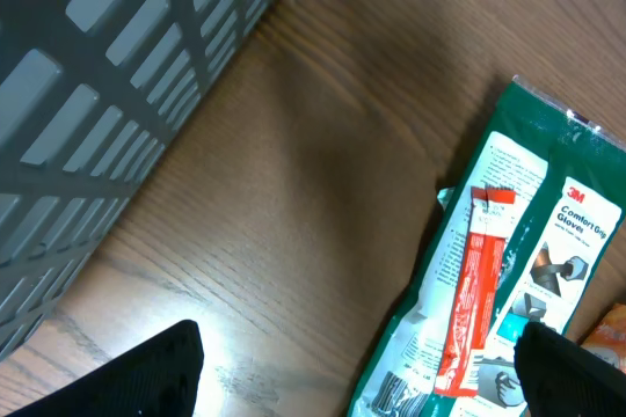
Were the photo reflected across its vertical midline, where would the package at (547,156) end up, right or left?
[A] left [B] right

A

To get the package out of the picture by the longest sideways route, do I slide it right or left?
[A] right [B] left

B

